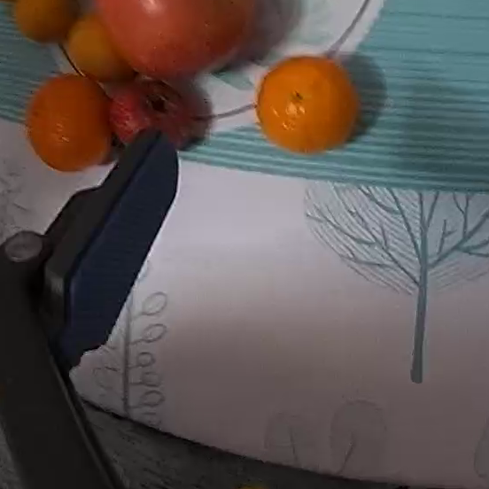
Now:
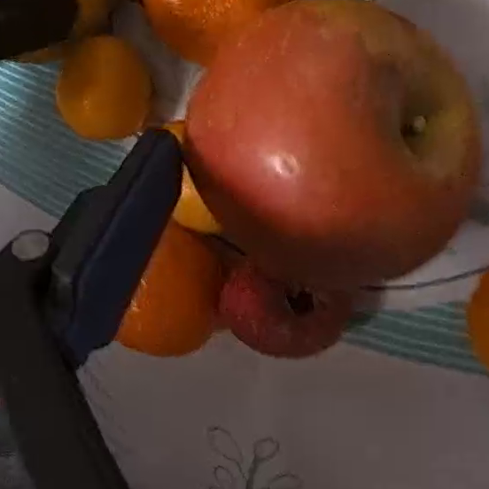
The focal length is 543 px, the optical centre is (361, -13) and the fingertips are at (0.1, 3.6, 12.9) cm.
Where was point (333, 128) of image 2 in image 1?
out of view
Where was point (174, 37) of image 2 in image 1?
out of view
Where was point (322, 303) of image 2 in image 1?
[172, 109]
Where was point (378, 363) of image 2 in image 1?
[215, 174]
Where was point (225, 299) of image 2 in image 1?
[112, 110]
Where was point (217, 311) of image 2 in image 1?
[106, 126]
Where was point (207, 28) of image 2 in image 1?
out of view
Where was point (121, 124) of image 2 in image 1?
[55, 26]
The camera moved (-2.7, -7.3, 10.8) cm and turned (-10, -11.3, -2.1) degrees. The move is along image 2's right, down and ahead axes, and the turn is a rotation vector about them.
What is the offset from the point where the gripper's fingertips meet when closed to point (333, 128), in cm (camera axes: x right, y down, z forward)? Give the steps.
Match in image 1: out of view, so can't triangulate
Estimated depth ≈ 9.7 cm
Right of the camera = (x - centre x) * depth / focal length = (333 - 361) * 9.7 / 543 = -0.5 cm
Down from the camera = (y - centre y) * depth / focal length = (128 - (-13)) * 9.7 / 543 = 2.5 cm
From the fingertips = (right, down, depth) - fingertips = (-0.5, 2.5, 9.7) - (0.1, 3.6, 12.9) = (-0.6, -1.1, -3.2) cm
Would the fingertips close on that exact spot? no
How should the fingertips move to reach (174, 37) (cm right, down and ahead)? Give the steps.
Match in image 1: out of view, so can't triangulate
Estimated depth ≈ 14.5 cm
Right of the camera ≈ -5.3 cm
Down from the camera ≈ 1.4 cm
From the fingertips = (right, down, depth) - fingertips = (-5.3, 1.4, 14.5) - (0.1, 3.6, 12.9) = (-5.4, -2.2, 1.6) cm
Would the fingertips close on that exact spot? no
